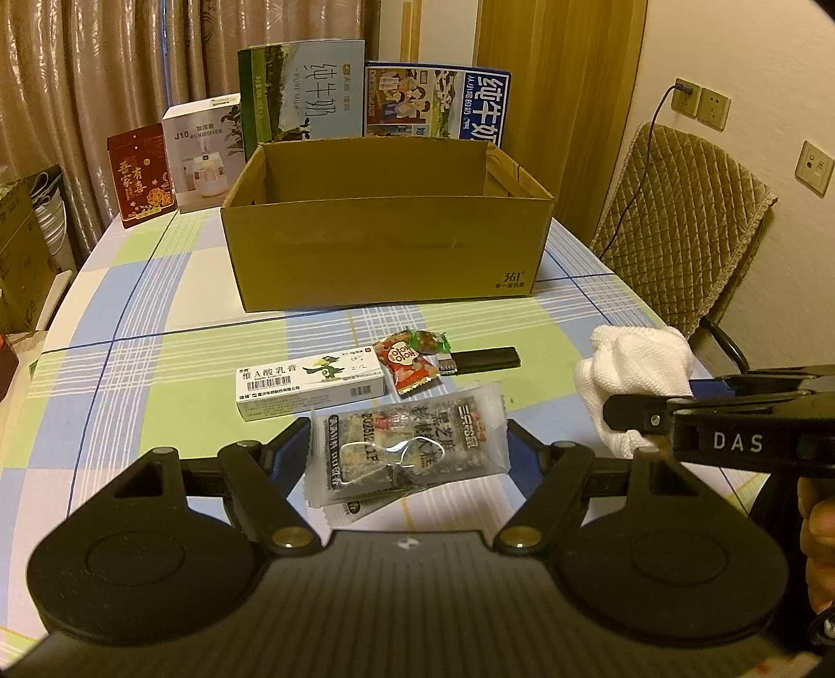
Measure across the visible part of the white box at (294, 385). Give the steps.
True size ≈ 12.6 cm
Edge pixels: (235, 396), (382, 370)
Apparent size = sqrt((382 - 235)^2 + (396 - 370)^2) = 149 px
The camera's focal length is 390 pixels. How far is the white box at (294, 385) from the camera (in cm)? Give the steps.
Distance from the camera = focal length * true size / apparent size = 390 * 12.6 / 149 = 33.0 cm
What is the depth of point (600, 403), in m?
0.190
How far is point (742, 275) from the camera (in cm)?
63.1
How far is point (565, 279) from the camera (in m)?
0.496
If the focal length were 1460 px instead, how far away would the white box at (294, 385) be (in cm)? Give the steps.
Distance from the camera = focal length * true size / apparent size = 1460 * 12.6 / 149 = 123.5 cm
